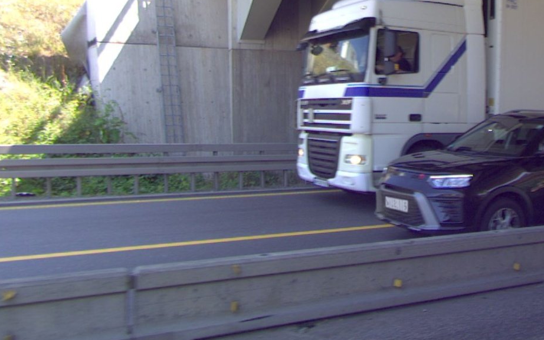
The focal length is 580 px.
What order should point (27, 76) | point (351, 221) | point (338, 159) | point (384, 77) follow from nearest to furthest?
1. point (351, 221)
2. point (384, 77)
3. point (338, 159)
4. point (27, 76)

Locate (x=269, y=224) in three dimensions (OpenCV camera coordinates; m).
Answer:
(0.00, 0.71, 8.02)

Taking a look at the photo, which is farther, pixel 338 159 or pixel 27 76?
pixel 27 76

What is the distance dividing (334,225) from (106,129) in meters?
9.15

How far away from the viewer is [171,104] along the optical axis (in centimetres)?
1718

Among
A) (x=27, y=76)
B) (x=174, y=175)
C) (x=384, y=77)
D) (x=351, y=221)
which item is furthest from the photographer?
(x=27, y=76)

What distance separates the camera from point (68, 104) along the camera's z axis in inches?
621

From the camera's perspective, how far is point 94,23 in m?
16.3

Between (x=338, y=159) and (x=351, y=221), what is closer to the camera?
(x=351, y=221)

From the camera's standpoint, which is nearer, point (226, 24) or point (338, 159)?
point (338, 159)

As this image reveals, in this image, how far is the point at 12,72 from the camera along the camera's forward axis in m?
16.3

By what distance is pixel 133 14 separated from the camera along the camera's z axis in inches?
663

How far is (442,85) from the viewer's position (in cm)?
948

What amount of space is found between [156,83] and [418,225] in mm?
10953

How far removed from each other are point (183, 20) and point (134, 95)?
263 cm

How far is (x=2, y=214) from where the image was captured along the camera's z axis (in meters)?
8.90

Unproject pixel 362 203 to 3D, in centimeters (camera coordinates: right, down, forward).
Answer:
(156, 55, 985)

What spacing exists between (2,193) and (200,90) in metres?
7.56

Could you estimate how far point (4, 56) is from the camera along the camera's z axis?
16.5m

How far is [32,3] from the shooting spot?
18459mm

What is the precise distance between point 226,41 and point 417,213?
39.3ft

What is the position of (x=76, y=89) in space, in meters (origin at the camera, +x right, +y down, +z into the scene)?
(-4.81, -1.97, 15.39)

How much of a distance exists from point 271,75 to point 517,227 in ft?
43.6
